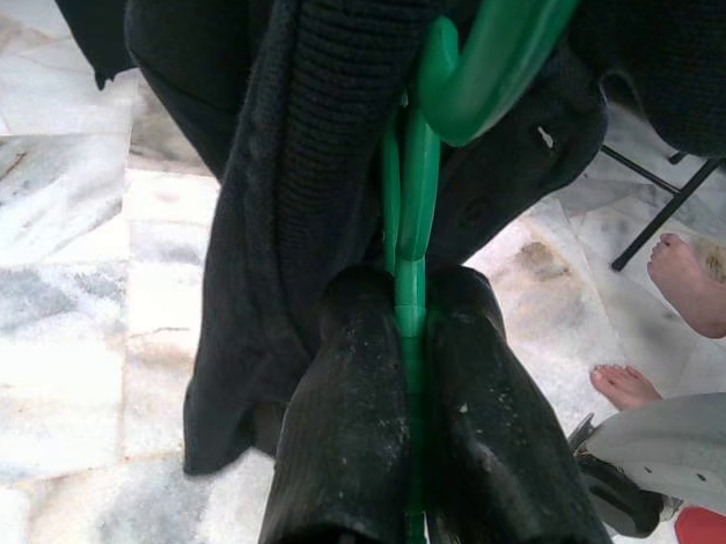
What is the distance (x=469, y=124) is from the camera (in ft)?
0.21

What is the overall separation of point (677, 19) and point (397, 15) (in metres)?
0.05

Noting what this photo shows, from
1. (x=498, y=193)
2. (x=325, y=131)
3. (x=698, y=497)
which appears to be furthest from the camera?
(x=698, y=497)

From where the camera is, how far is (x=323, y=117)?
6.8cm

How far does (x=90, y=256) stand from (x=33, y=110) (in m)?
0.39

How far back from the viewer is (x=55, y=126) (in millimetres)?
940

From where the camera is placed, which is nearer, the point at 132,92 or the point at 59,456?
the point at 59,456

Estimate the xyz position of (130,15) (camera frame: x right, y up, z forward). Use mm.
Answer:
(-53, 59, 105)

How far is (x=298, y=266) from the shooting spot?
97 millimetres

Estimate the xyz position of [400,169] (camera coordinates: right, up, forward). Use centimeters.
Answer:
(0.6, 1.7, 7.7)

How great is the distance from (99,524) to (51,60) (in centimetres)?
96.7

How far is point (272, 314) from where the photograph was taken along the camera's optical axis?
11.1 centimetres

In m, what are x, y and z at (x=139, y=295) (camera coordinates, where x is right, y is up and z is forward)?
(-0.390, -0.042, 0.800)

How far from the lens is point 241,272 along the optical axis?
10.2 cm

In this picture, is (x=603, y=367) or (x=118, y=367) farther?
(x=603, y=367)

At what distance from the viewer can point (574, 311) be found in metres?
0.92

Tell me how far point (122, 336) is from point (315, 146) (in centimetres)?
80.5

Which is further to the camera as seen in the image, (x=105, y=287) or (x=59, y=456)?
(x=105, y=287)

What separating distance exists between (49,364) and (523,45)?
858 mm

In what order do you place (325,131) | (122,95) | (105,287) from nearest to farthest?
(325,131) → (105,287) → (122,95)

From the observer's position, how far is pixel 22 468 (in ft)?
2.13

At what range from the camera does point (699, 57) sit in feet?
0.24

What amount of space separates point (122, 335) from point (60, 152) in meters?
0.43
